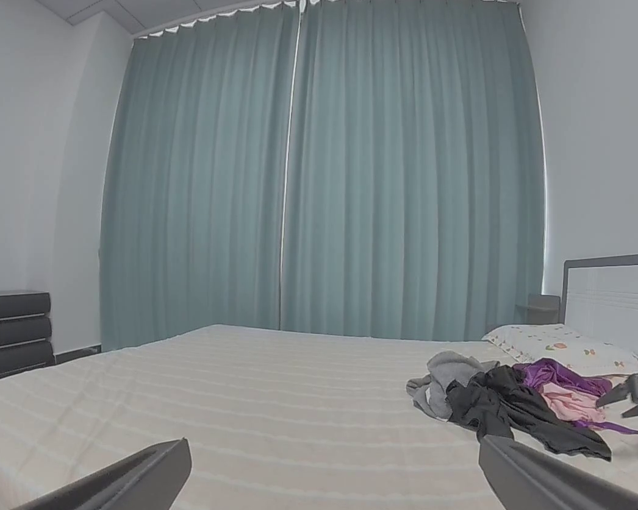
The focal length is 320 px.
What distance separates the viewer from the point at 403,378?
913 mm

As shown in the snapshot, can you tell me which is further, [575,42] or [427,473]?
[575,42]

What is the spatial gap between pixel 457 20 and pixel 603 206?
1720 millimetres

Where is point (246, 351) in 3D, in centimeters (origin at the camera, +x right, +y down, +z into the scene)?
(-28.9, 37.5, 119.5)

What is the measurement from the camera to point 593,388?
555mm

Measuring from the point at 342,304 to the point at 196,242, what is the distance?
3.672ft

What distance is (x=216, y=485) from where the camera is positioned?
0.38 m

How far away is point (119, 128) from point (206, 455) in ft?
9.58

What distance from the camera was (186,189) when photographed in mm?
2232

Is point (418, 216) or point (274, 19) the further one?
point (274, 19)

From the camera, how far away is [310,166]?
2.05 metres

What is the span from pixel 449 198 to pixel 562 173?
2.308ft

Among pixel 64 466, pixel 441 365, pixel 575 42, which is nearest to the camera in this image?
pixel 64 466

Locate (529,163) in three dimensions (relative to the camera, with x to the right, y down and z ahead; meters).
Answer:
(1.351, -0.626, 1.781)

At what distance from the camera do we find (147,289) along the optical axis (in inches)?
88.62

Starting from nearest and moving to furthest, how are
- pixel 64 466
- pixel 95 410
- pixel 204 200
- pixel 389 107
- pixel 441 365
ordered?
pixel 64 466 < pixel 95 410 < pixel 441 365 < pixel 389 107 < pixel 204 200

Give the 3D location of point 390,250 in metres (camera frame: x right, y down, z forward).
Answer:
(0.435, -0.031, 1.915)

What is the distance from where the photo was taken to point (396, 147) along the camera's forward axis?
1.95 meters

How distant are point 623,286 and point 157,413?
164.5 centimetres

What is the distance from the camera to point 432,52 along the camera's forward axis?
195.0 cm

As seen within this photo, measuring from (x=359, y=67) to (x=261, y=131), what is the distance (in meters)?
0.81

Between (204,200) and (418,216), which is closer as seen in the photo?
(418,216)

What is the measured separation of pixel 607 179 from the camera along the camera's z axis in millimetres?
1106
